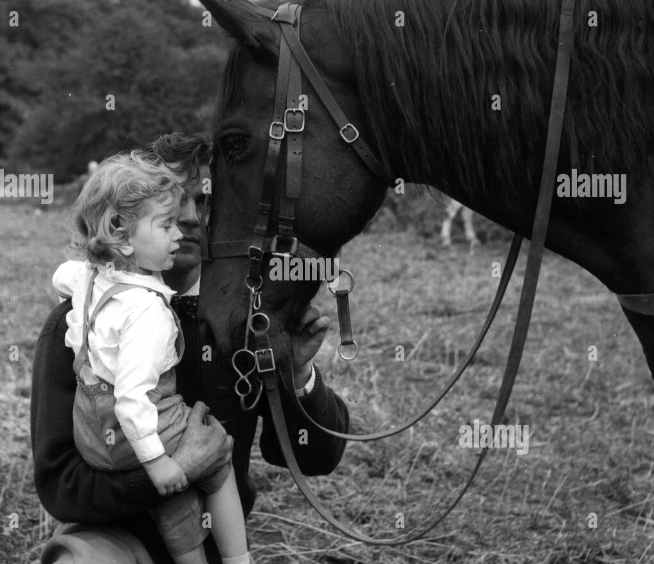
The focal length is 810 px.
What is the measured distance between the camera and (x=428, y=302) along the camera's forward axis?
7.36 meters

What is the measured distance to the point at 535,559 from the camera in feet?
10.6

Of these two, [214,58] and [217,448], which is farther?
[214,58]

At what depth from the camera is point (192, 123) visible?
58.3ft

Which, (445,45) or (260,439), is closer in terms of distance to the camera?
(445,45)

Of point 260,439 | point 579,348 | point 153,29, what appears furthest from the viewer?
point 153,29

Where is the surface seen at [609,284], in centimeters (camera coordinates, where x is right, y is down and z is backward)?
(75, 1, -218)

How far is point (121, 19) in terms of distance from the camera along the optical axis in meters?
18.7

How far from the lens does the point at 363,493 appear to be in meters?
3.72

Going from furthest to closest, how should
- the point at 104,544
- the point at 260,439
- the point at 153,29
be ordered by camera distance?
1. the point at 153,29
2. the point at 260,439
3. the point at 104,544

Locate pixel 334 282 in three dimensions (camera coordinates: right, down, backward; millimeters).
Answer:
(20, 0, -2156)

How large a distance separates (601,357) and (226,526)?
4570mm

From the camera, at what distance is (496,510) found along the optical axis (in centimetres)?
367

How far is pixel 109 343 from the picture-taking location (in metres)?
1.92

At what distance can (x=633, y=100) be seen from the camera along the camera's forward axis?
198 centimetres

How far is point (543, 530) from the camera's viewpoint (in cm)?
349

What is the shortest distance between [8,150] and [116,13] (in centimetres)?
665

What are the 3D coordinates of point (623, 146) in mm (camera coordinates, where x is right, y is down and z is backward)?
(715, -327, -1992)

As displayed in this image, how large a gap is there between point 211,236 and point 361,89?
0.53 m

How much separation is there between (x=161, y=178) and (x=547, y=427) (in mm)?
3363

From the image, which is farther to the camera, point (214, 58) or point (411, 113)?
point (214, 58)

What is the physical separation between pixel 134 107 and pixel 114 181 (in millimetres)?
16586

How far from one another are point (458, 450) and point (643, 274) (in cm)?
237
